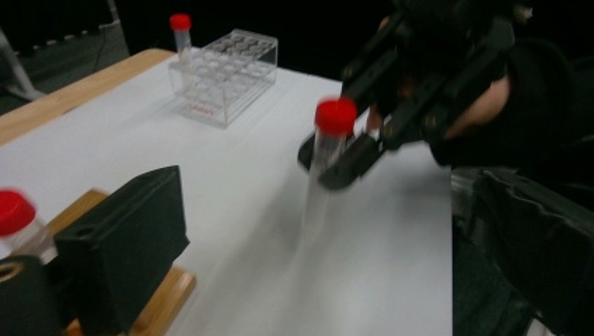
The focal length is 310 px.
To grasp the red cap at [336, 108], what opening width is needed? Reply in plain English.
The real width of the red cap at [336, 108] is roughly 21 mm.
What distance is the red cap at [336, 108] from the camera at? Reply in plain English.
The red cap at [336, 108] has a depth from the camera of 159 mm.
